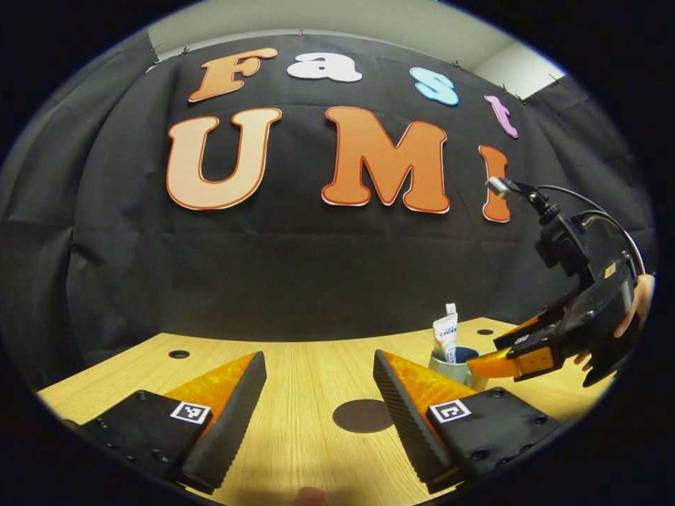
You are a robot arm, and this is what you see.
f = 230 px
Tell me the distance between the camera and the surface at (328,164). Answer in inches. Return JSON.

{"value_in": 21}

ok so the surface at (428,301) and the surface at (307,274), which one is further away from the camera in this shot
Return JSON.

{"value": "surface at (428,301)"}

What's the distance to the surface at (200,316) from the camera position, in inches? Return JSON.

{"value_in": 20}

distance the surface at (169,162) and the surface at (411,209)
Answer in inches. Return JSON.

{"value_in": 27}

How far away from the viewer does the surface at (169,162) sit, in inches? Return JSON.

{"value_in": 18}

